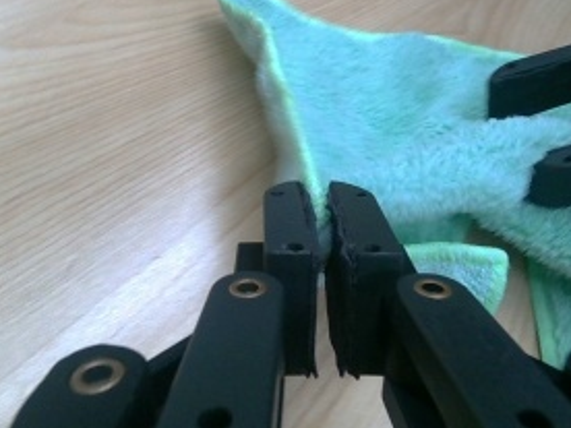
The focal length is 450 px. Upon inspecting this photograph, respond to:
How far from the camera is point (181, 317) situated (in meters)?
0.14

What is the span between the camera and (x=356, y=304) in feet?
0.27

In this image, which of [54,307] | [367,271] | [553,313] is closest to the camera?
[367,271]

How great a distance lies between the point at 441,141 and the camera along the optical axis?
173mm

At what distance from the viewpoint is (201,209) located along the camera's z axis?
16.0 cm

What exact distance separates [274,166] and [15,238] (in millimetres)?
93

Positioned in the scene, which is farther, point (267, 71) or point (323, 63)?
point (323, 63)

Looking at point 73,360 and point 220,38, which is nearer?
point 73,360

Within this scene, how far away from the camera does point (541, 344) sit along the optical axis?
175 millimetres

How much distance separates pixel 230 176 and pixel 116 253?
51 mm

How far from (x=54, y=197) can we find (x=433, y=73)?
17.1 cm

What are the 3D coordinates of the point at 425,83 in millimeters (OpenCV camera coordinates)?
(65, -60, 210)

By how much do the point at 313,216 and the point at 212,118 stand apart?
0.10 meters

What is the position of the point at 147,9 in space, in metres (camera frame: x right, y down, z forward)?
(-0.062, -0.092, 0.203)

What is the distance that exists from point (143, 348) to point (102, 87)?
0.336ft

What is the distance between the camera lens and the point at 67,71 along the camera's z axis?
6.83 inches

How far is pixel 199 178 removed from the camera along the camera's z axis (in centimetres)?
16.7

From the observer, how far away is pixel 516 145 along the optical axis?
0.534 ft

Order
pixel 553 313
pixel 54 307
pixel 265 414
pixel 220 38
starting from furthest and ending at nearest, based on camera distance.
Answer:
pixel 220 38 > pixel 553 313 > pixel 54 307 > pixel 265 414

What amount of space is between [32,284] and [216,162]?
0.07 meters

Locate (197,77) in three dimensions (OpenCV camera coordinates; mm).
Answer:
(-37, -58, 191)

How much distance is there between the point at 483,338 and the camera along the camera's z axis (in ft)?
0.20
